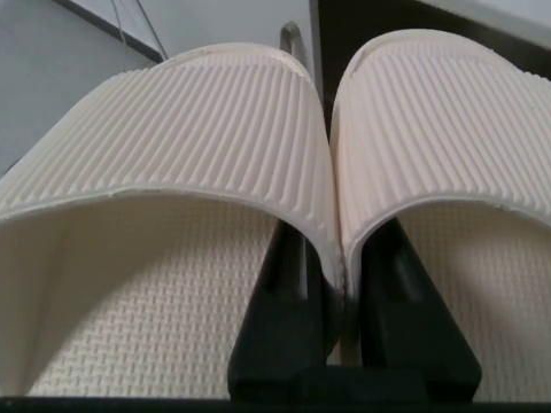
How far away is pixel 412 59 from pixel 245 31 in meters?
0.287

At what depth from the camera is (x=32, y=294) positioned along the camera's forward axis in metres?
0.121

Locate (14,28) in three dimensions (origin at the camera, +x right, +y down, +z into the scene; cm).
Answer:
(-113.0, -77.7, 173.6)

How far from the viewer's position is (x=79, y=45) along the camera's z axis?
1622mm

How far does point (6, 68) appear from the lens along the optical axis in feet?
5.366

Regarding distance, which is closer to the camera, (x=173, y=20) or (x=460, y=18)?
(x=460, y=18)

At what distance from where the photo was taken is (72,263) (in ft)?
0.424

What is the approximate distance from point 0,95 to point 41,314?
182.3 centimetres

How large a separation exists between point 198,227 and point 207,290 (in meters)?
0.023

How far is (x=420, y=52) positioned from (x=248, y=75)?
0.227 ft

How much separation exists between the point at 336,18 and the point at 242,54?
0.163 meters

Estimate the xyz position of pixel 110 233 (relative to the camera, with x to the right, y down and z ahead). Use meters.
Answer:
(-0.056, 0.009, 0.134)

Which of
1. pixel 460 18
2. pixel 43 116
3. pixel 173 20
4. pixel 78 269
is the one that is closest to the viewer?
pixel 78 269

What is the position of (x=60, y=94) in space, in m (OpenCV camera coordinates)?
(-0.826, -0.433, 1.524)

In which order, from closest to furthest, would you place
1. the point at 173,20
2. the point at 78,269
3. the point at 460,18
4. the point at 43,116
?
the point at 78,269, the point at 460,18, the point at 173,20, the point at 43,116

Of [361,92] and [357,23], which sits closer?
[361,92]

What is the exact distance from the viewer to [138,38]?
4.681ft

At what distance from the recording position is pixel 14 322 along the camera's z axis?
0.116m

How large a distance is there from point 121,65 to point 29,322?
5.294ft

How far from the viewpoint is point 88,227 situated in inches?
5.20

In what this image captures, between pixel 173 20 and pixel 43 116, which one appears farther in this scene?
pixel 43 116

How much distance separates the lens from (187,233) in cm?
13.7

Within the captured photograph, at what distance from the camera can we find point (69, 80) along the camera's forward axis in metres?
1.549
